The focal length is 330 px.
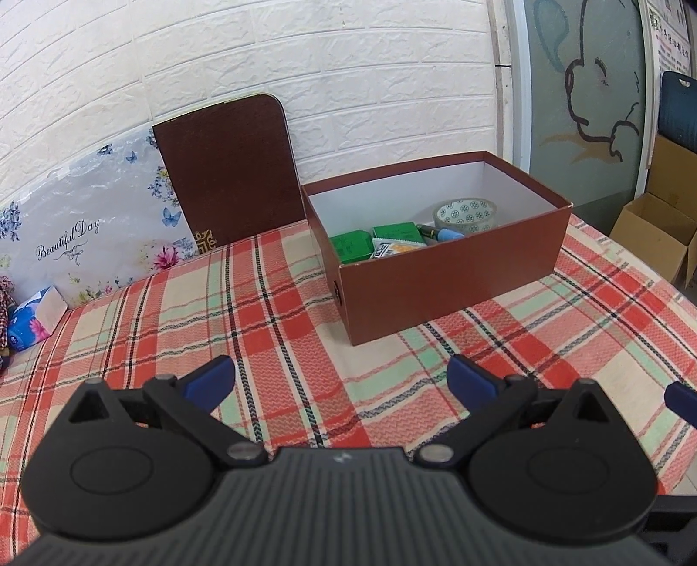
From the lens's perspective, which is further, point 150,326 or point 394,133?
point 394,133

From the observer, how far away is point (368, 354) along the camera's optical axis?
1.031 feet

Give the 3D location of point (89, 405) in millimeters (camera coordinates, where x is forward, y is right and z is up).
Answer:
(68, -72, -36)

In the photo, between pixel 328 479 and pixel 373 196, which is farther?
pixel 373 196

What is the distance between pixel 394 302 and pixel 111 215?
48.0 cm

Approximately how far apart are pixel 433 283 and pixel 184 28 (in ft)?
1.718

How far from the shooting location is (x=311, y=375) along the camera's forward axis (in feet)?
0.996

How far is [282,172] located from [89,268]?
403mm

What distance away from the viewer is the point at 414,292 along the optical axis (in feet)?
0.979

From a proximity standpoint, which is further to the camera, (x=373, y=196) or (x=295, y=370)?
(x=373, y=196)

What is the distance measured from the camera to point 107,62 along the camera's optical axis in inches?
12.97

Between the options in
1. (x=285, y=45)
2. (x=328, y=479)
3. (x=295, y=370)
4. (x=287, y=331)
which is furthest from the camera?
(x=285, y=45)

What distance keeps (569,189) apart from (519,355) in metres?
0.815

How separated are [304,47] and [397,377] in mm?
510

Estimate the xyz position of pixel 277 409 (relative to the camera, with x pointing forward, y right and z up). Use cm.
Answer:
(27.7, -5.6, -11.7)

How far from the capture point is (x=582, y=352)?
250mm

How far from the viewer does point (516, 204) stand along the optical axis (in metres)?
0.389

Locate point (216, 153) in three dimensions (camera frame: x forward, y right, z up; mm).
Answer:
(466, -196, 205)

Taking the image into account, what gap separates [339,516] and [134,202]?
55.9 centimetres

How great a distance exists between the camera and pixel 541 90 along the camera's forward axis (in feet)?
1.887

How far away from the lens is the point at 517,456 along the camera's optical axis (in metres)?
0.052

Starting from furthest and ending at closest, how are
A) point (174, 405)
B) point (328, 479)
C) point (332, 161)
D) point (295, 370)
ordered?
1. point (332, 161)
2. point (295, 370)
3. point (174, 405)
4. point (328, 479)

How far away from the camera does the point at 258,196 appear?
20.76 inches
